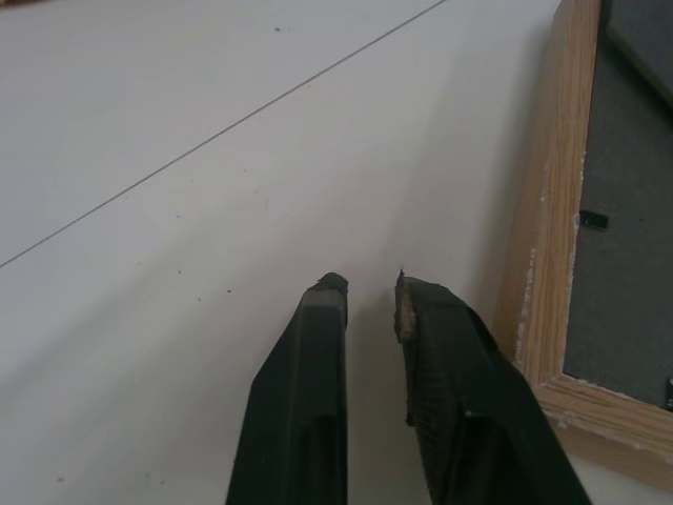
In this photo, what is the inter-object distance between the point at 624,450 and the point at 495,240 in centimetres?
6.5

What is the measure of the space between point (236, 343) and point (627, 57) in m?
0.159

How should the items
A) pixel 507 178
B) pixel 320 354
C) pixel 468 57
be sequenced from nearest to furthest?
pixel 320 354 < pixel 507 178 < pixel 468 57

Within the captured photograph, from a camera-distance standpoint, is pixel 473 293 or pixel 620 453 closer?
pixel 620 453

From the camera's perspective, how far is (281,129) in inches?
6.04

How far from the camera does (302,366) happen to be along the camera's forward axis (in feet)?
0.217

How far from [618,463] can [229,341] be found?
88 mm

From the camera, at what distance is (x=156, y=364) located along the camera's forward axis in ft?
0.341

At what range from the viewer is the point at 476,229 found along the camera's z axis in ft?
0.421

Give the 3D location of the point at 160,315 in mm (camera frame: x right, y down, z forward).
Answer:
(-48, 17, 112)

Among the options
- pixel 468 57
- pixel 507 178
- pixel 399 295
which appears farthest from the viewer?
pixel 468 57

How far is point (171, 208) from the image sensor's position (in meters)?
0.132

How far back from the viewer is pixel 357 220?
0.130 m

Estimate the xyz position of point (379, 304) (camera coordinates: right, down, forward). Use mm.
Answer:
(12, 14, 113)

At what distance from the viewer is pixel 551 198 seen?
0.097m

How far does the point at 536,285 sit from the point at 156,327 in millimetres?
93

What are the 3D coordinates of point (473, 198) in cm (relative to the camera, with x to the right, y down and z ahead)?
(4.5, -1.8, 13.6)

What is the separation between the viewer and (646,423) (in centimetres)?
7.2

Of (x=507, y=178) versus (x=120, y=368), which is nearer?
(x=120, y=368)

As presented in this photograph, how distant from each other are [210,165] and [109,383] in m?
0.076

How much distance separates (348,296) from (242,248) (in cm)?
3.7

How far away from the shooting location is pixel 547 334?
0.079 metres

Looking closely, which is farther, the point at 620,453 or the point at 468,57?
the point at 468,57
